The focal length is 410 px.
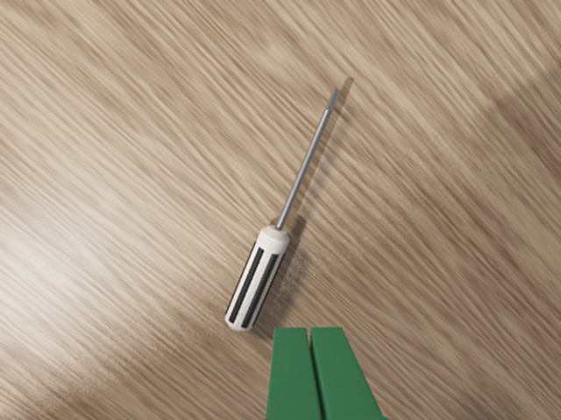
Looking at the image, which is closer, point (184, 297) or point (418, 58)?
point (418, 58)

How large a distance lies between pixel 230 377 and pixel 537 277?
17.6cm

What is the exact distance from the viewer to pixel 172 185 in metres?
0.20

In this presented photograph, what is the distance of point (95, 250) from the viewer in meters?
0.21

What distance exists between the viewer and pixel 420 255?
0.696 ft

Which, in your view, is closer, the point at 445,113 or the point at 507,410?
the point at 445,113

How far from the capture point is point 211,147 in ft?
0.64

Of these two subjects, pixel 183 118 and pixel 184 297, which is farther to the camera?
pixel 184 297

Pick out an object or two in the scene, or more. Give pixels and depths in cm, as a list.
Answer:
- screwdriver (270, 247): 19.3 cm

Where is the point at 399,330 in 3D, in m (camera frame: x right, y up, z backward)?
(0.065, -0.066, -0.223)

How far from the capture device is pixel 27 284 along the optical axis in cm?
21.1

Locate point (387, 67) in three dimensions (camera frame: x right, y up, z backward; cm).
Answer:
(4.9, 6.6, -18.8)

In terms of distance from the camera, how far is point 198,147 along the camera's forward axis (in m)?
0.20

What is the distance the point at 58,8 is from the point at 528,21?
0.21 meters

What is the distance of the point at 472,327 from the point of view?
0.734 ft

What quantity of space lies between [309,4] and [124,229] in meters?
0.14

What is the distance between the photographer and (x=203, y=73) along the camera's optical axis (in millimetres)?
186

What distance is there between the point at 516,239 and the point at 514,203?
0.064 ft
